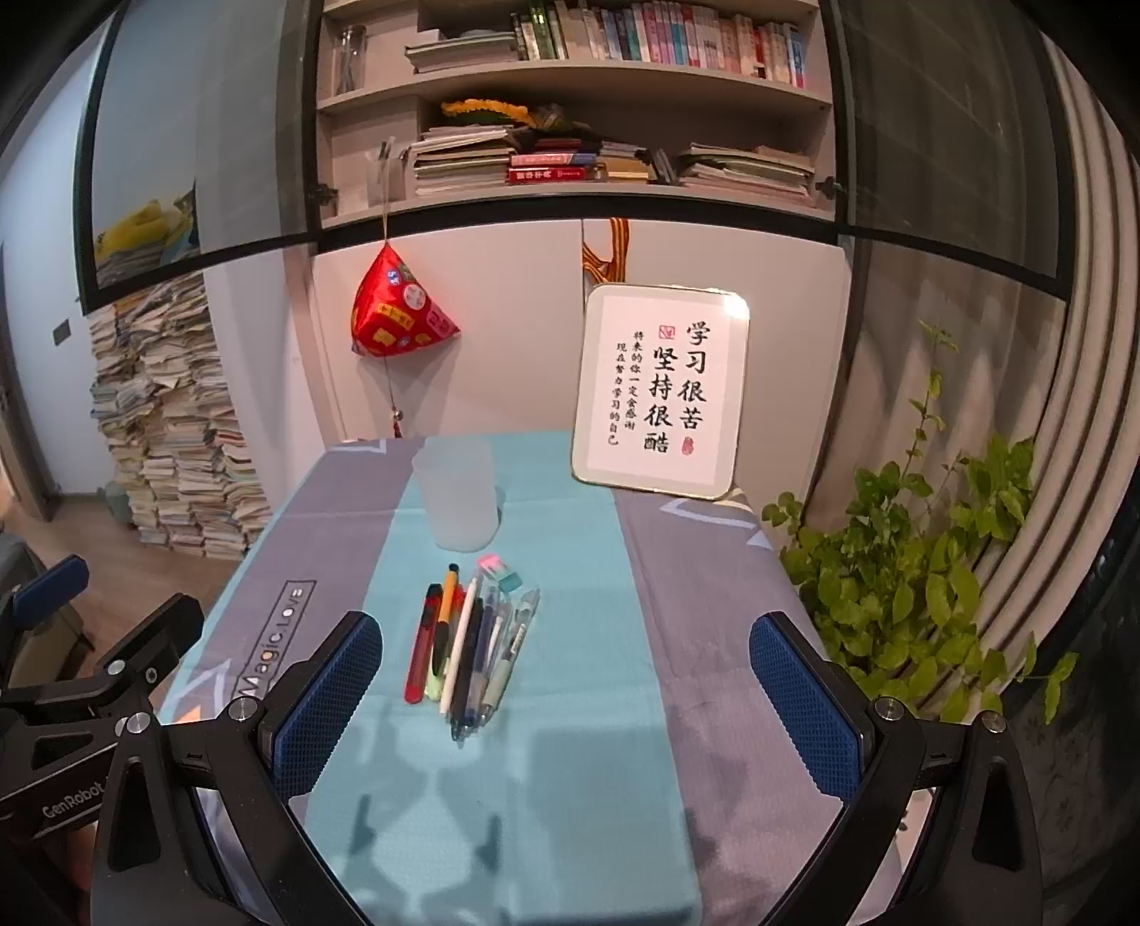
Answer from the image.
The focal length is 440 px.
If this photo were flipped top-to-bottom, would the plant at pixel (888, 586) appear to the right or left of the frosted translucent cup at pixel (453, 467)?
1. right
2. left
1.
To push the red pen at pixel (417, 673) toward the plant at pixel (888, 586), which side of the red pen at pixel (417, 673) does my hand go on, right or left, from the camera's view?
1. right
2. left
2.
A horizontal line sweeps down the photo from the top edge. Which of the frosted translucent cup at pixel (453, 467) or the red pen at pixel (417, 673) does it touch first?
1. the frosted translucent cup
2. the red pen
1.
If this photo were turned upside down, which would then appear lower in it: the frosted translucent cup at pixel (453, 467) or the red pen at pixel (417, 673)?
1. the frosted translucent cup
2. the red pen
1.
